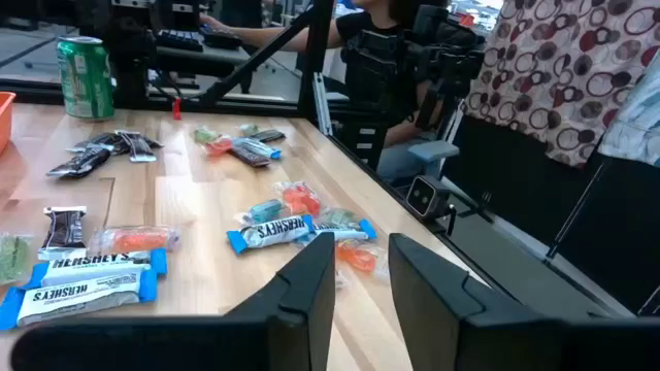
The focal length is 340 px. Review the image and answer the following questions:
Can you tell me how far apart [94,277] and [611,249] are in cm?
190.7

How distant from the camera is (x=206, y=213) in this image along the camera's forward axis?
1.241 ft

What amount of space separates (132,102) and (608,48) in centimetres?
177.7

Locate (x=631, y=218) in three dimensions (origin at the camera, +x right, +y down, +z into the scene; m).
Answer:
(1.281, 0.131, 1.417)

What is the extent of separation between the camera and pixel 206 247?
32.9 cm

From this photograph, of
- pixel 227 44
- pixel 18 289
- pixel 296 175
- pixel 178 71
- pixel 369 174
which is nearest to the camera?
pixel 18 289

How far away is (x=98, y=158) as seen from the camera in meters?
0.42

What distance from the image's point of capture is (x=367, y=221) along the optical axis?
16.28 inches

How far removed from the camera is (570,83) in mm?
1535

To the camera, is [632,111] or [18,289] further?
[632,111]

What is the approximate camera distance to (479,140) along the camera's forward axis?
2134 millimetres

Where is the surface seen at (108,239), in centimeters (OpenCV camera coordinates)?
(-21.0, 4.8, 31.0)

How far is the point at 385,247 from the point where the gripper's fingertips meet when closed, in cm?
28.4

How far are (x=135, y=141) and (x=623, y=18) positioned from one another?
181.6 cm

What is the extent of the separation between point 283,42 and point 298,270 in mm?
699

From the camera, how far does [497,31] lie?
1865mm

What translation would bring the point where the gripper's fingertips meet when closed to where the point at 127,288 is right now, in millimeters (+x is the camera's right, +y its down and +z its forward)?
(-168, 58, 145)

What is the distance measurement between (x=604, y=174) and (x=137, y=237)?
6.070 feet

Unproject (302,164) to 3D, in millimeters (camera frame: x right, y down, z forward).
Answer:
(-50, -40, 552)

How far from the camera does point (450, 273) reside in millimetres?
75

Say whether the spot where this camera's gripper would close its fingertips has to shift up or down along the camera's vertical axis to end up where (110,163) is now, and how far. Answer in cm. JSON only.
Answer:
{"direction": "up", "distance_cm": 5.2}

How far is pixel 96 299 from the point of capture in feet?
0.79

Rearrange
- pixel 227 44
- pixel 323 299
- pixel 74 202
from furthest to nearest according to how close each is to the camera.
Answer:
pixel 227 44, pixel 74 202, pixel 323 299

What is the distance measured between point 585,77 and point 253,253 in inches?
69.25

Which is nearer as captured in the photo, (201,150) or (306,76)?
(201,150)

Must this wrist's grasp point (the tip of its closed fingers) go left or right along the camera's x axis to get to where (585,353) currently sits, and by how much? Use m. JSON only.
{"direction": "right", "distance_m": 0.017}

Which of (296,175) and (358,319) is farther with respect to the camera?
(296,175)
